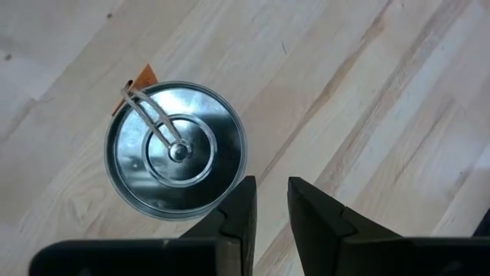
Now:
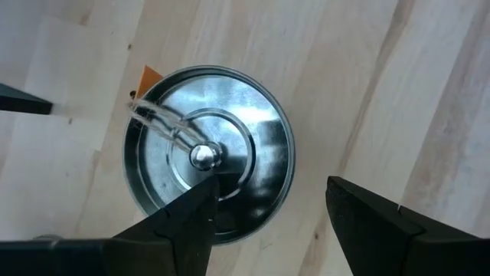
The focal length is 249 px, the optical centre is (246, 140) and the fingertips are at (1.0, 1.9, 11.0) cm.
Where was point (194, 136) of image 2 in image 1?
[175, 133]
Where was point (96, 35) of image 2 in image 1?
out of view
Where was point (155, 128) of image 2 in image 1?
[143, 117]
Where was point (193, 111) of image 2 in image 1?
[177, 113]
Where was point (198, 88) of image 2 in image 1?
[187, 98]
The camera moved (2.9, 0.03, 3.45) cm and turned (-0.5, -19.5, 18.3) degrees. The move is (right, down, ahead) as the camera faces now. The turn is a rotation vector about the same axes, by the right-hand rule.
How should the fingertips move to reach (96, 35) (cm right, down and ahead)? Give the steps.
Same point in image 1: out of view, so can't triangulate
Depth by eye ≈ 21.0 cm
Right of the camera ≈ -12.9 cm
Down from the camera ≈ -9.0 cm
From the fingertips = (right, down, depth) - fingertips = (-12.9, -9.0, 21.0) - (1.0, 1.9, 11.0) = (-13.9, -10.9, 10.0) cm
Would the fingertips close on that exact spot? no
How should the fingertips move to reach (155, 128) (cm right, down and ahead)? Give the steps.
Same point in image 1: (143, 117)
Lens distortion: small
With the camera's turn undone = (143, 117) rotated by (0.5, 19.5, -18.3) degrees = (230, 135)
Parallax in x = 230 - 155 = 75 px
Pixels from centre = 230 - 246 = -16 px
Depth = (focal length · move right - pixels from centre · move ahead) / parallax = (249 · 2.9 - (-16) · 3.45) / 75 = (722.1 - (-55.2)) / 75 = 777.3 / 75 = 10.4 cm
Right of the camera = (x - centre x) · depth / focal length = (155 - 246) · 10.4 / 249 = -3.8 cm
Down from the camera = (y - centre y) · depth / focal length = (128 - 140) · 10.4 / 249 = -0.5 cm
From the fingertips = (right, down, depth) - fingertips = (-3.8, -0.5, 10.4) - (1.0, 1.9, 11.0) = (-4.8, -2.4, -0.6) cm
Would the fingertips close on that exact spot? no
